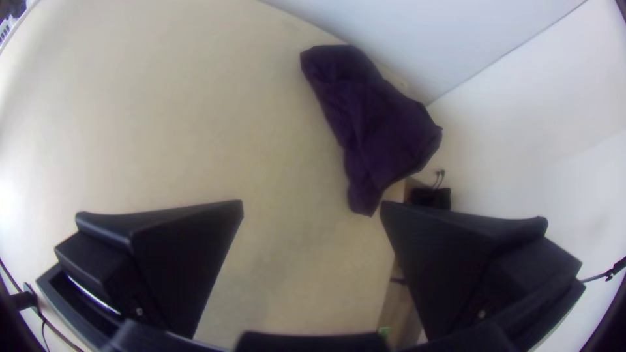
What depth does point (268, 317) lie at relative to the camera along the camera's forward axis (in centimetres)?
23.4

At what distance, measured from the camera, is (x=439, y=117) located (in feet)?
2.594

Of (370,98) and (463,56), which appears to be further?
(463,56)

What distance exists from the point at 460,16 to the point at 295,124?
0.566 metres

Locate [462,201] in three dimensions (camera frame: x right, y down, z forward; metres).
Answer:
(0.815, 0.286, 1.007)

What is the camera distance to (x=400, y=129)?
1.086ft

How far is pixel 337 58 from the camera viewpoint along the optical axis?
1.195 ft

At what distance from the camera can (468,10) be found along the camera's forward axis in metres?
0.418

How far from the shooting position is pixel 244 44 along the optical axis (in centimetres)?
35.0

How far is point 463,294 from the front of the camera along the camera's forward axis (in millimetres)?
44

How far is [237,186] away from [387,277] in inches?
11.32

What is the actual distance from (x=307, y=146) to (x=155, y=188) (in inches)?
8.93

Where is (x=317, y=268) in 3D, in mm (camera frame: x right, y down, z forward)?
(5, 170, 286)

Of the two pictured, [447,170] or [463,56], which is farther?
[447,170]

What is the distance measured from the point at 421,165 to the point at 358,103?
14.4 cm

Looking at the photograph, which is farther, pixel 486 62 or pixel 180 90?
pixel 486 62

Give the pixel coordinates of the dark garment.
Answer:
(375, 127)

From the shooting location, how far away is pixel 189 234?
0.201 ft
